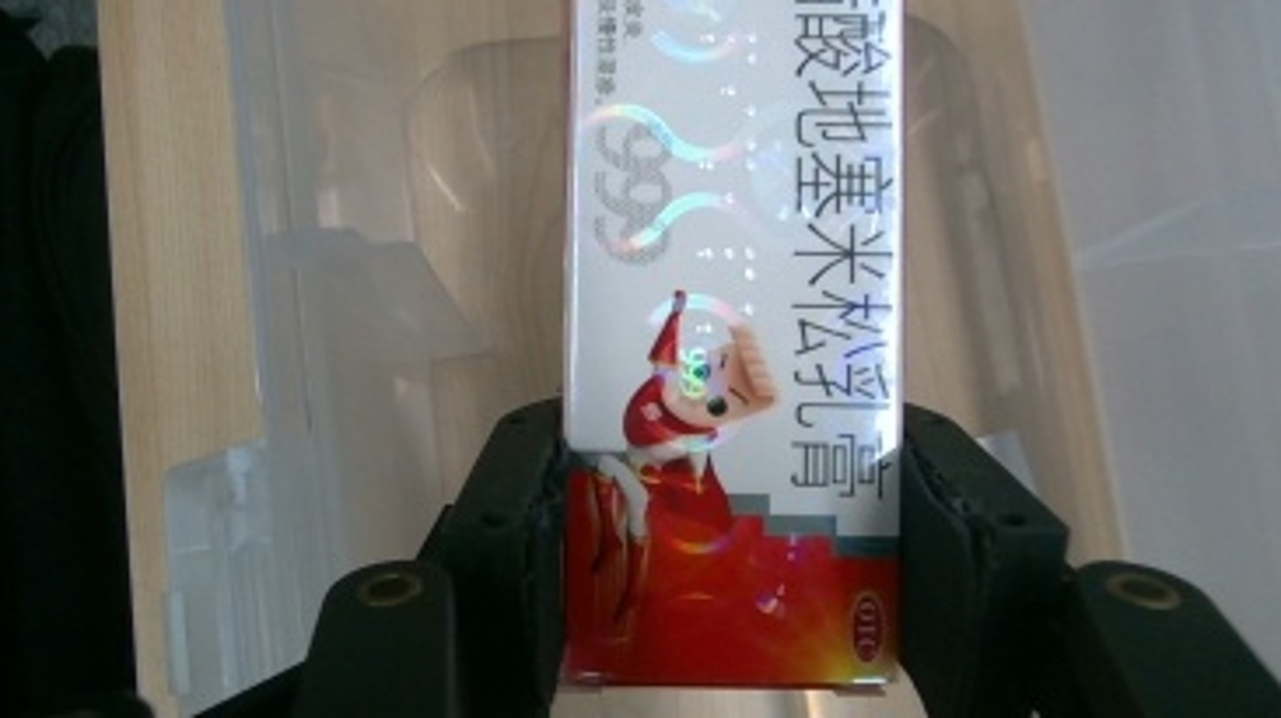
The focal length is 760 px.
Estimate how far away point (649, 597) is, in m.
0.09
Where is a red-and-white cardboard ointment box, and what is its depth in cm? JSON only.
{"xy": [733, 222], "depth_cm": 9.0}
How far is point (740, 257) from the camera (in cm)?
9.0
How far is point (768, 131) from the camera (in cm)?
9.0
